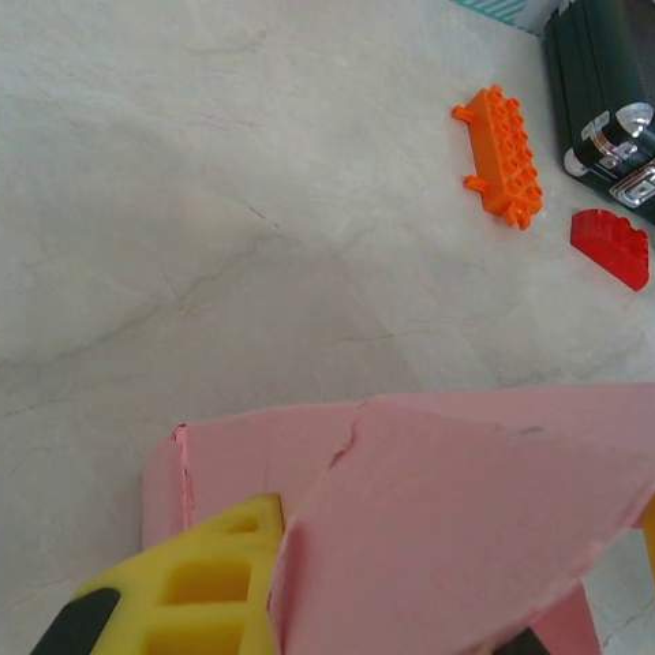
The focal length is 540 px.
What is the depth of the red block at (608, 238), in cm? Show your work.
Physical size ≈ 6.0 cm
Edges: (575, 214), (648, 267)
Apparent size = √((648 − 575)² + (267 − 214)²) = 90 px
Distance = focal length × physical size ÷ apparent size = 540 × 6.0 ÷ 90 = 36.0 cm
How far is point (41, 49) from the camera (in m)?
0.247
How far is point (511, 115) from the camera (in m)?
0.365
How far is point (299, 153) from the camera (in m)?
0.291
